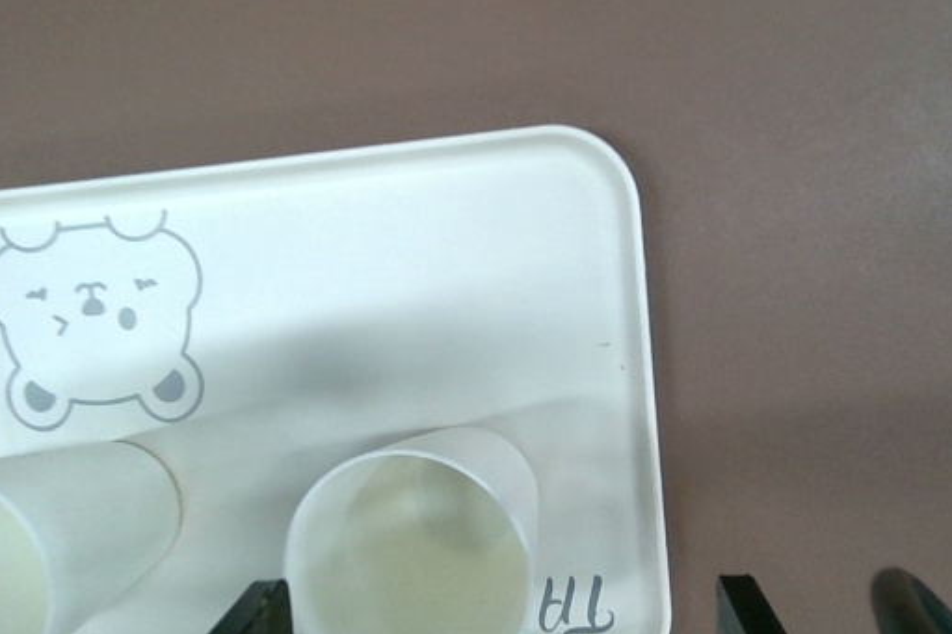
The lateral and vertical move bringing the gripper in line with the tray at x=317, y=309 is 8.4 cm to the left and 5.1 cm up.
In the left-right direction, the cup at x=411, y=538 is displaced from the claw by 4.3 cm to the left.
